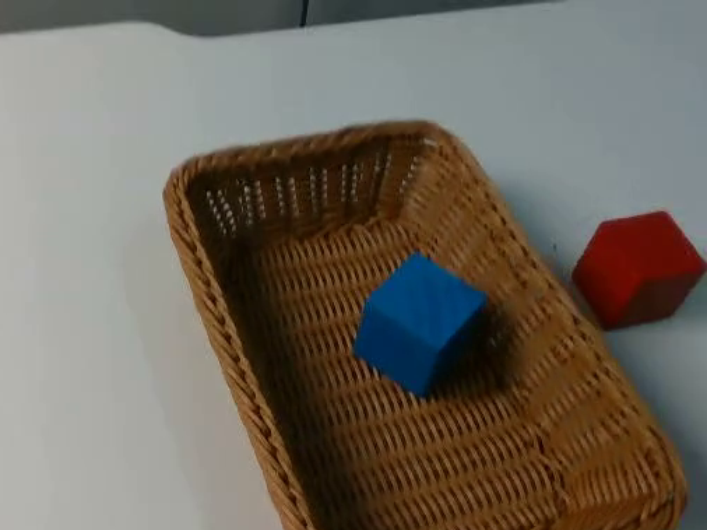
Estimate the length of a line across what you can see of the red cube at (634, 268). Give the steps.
Actual size ≈ 7.6 cm
Edge pixels: (601, 224), (669, 314)
Apparent size = sqrt((669 - 601)^2 + (314 - 224)^2) = 113 px
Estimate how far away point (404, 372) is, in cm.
48.9
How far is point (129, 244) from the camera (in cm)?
56.4
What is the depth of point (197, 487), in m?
0.469
